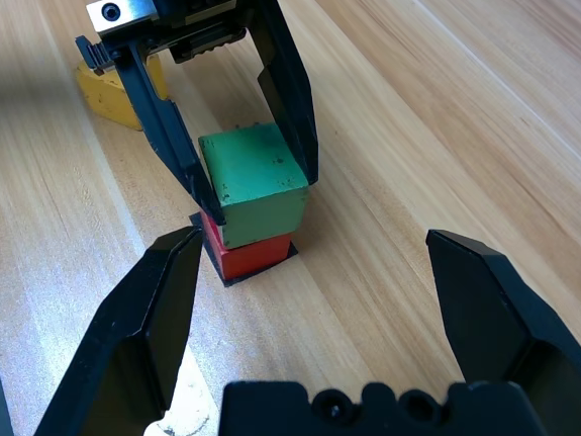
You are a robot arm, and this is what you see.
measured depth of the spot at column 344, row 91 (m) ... 0.321
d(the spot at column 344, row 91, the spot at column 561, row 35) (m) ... 0.220
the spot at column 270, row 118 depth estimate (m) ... 0.302
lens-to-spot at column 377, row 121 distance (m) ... 0.307
